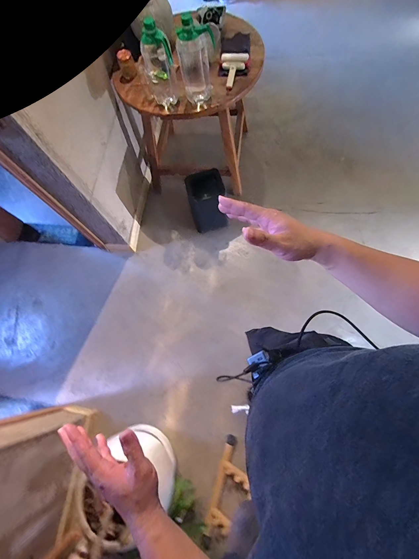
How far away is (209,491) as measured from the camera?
1208 mm

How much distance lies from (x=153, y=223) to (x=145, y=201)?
0.159m

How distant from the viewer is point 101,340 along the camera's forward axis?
1517mm

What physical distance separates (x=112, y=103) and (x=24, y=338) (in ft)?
4.810

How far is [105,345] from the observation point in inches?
59.32

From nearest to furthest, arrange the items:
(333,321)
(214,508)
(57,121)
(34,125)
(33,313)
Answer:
(34,125) → (57,121) → (214,508) → (333,321) → (33,313)

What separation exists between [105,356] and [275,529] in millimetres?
1457

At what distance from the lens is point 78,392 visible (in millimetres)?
1405

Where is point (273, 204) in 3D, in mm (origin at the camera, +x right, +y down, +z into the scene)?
(485, -567, 1923)

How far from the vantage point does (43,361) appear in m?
1.506

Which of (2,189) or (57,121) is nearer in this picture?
(57,121)

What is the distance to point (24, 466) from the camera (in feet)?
3.032

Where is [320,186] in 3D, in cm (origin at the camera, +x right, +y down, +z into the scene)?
(80.1, -66.8, 183.4)

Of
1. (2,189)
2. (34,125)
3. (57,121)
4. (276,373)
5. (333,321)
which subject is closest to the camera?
(276,373)

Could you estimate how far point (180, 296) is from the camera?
5.336 feet

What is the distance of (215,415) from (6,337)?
137.1 cm

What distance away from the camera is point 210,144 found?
1.961 meters

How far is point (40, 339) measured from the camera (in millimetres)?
1559

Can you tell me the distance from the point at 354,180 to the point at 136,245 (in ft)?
5.189

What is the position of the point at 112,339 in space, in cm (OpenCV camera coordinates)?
(-58.3, 35.7, 152.1)

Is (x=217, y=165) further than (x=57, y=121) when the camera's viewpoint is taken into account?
Yes

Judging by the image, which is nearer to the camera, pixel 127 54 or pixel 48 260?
pixel 127 54

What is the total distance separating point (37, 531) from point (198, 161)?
2311 mm
